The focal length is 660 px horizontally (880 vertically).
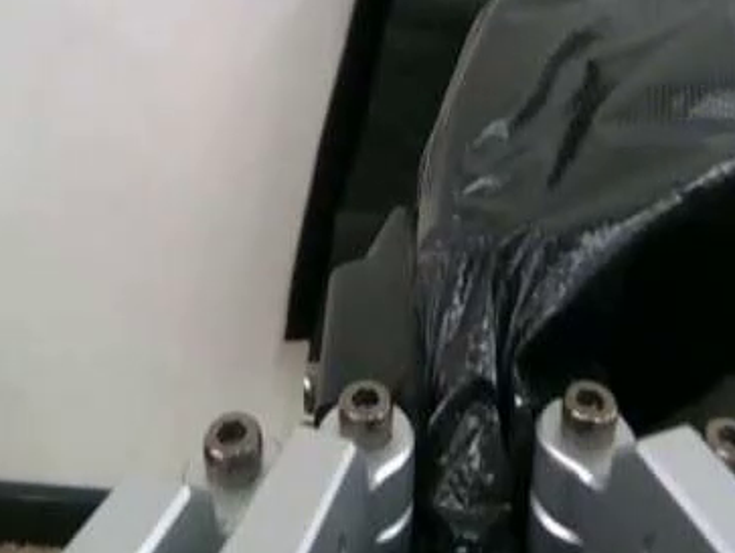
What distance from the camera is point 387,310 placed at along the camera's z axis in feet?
0.356

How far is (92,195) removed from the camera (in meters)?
0.443

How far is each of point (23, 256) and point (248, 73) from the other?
0.596ft

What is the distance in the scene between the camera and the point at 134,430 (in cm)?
53.9

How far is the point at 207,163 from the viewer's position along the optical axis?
0.449 meters

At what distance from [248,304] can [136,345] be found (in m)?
0.087

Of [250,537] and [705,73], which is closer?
[250,537]

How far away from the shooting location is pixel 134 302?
1.593 feet

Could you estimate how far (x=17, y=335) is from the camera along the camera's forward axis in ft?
1.569

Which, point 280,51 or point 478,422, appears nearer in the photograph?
point 478,422

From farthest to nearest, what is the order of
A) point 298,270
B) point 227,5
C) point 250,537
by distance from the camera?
point 298,270 > point 227,5 > point 250,537

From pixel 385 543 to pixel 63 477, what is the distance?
0.528 m

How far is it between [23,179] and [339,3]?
0.728 ft

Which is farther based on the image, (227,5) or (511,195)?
(227,5)

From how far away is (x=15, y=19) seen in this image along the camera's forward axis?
384mm

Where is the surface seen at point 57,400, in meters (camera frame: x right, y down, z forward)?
(-0.237, 0.071, 0.510)

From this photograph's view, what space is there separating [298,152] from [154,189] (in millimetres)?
99

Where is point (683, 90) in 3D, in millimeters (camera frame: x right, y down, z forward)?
(53, -24, 109)

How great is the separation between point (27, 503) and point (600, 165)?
1.836 ft

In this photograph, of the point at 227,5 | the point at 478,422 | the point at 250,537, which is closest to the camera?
the point at 250,537

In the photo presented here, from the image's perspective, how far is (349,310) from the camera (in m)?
0.109

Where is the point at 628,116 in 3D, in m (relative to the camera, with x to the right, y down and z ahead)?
(0.043, -0.020, 0.108)

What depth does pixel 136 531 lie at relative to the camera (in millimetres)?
73
